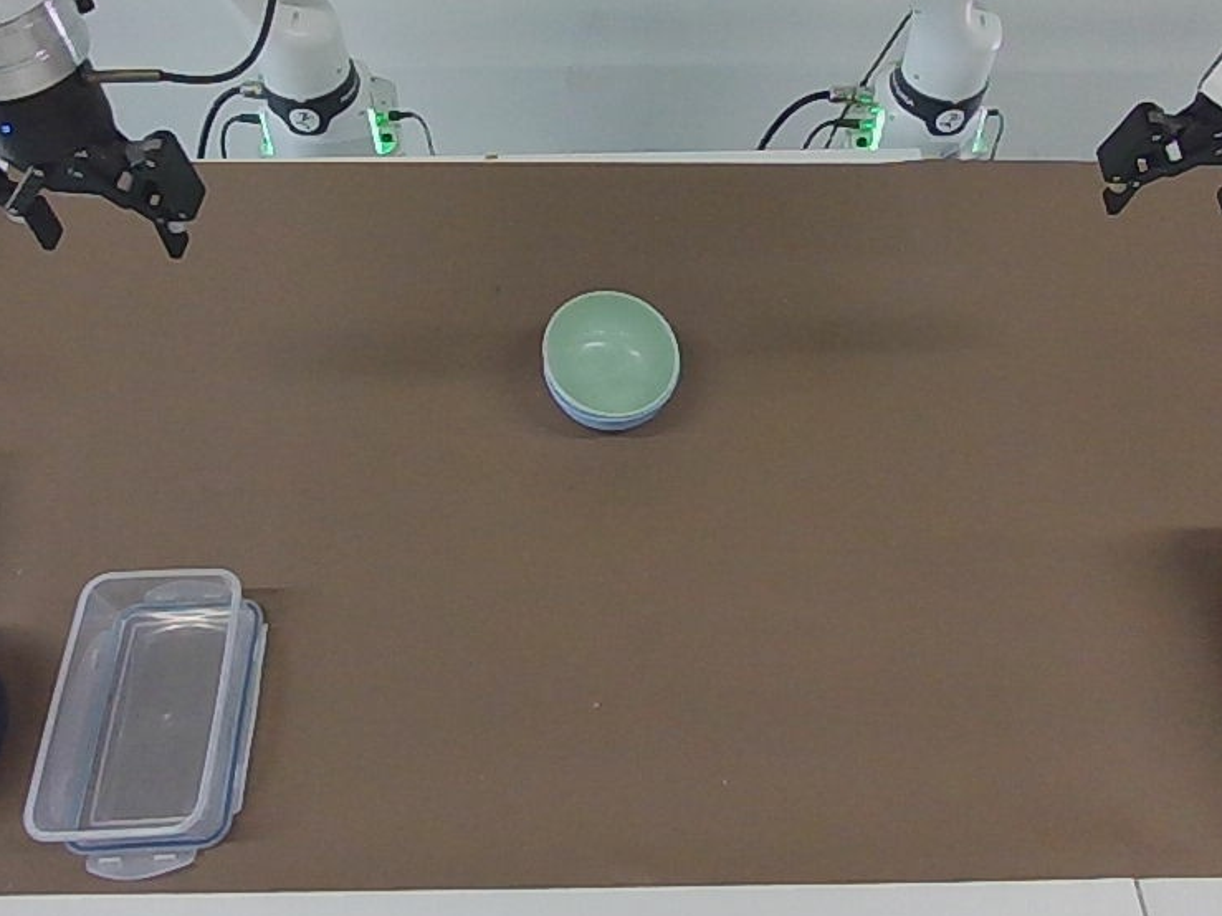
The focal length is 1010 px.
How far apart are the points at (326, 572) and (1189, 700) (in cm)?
77.0
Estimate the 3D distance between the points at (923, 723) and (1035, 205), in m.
0.649
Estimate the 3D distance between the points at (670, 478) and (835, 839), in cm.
34.7
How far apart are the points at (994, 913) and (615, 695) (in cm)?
33.5
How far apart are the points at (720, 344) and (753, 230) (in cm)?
17.4
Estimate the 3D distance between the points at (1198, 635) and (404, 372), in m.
0.797
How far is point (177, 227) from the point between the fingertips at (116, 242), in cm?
6.5
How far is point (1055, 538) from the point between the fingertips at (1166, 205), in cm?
34.1
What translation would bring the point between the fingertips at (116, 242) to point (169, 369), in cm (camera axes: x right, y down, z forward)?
-10.7, 9.6, 32.2
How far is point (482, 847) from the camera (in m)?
0.800
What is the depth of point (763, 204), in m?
1.214
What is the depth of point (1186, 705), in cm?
87.5
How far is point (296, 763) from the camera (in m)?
0.836
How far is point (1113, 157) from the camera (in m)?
0.733
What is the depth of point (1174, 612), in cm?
92.3
